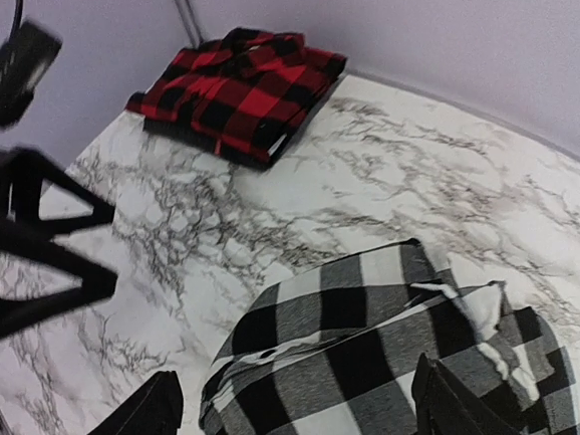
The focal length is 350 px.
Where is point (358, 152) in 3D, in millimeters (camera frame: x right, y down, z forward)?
(85, -81, 419)

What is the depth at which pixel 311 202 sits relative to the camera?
390 millimetres

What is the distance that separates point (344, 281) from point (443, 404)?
22.8 centimetres

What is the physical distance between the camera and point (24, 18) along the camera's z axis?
37.5cm

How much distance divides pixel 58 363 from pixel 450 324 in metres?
0.415

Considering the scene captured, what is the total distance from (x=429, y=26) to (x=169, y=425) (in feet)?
1.611

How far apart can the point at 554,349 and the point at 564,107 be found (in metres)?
0.309

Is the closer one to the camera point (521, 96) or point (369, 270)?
point (369, 270)

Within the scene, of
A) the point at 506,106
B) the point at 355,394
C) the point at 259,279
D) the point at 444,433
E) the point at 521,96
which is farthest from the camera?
the point at 506,106

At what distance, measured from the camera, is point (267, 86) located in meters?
0.418

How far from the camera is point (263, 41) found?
48.3 centimetres

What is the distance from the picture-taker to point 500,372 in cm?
19.8

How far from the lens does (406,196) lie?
37.3cm

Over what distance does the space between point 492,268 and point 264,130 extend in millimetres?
291

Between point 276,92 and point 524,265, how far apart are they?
352 millimetres

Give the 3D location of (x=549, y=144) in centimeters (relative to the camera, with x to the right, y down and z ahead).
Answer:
(36.0, -10.1, 37.9)

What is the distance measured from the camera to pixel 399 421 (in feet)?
0.617

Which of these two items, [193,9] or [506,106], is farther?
[193,9]

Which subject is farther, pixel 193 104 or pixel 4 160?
pixel 193 104

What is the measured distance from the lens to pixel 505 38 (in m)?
0.332

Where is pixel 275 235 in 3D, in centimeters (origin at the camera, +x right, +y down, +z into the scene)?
(-1.6, 2.0, 37.4)

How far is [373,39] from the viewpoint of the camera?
45.9 centimetres

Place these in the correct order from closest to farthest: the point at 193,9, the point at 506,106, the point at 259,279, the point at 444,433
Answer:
the point at 444,433 < the point at 259,279 < the point at 506,106 < the point at 193,9
